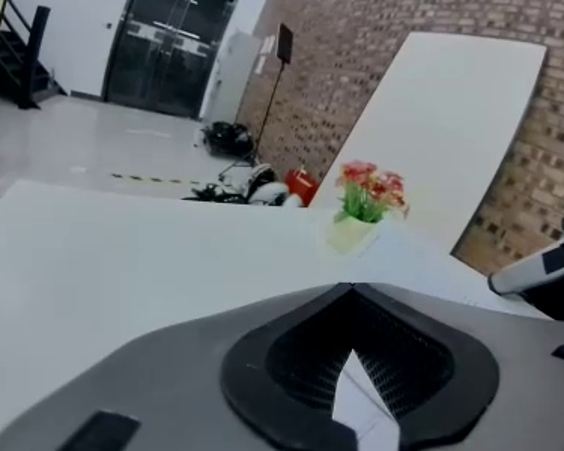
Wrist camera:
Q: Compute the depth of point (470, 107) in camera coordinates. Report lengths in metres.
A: 0.709 m
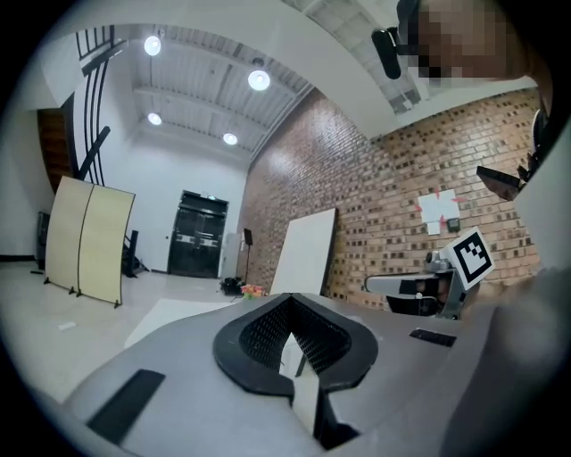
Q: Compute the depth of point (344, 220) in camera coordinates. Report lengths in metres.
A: 1.418 m
